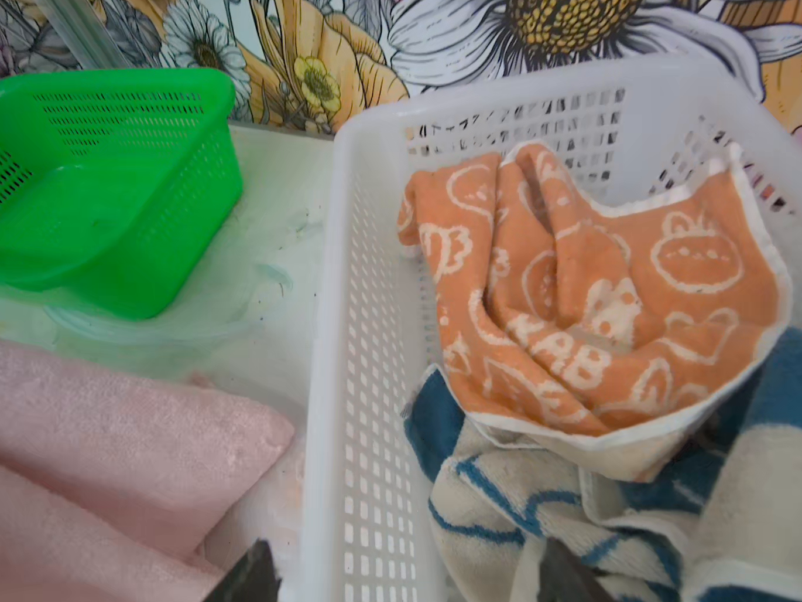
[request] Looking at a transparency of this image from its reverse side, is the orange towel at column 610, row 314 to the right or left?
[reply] left
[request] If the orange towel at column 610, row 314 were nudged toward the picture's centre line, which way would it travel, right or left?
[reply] left
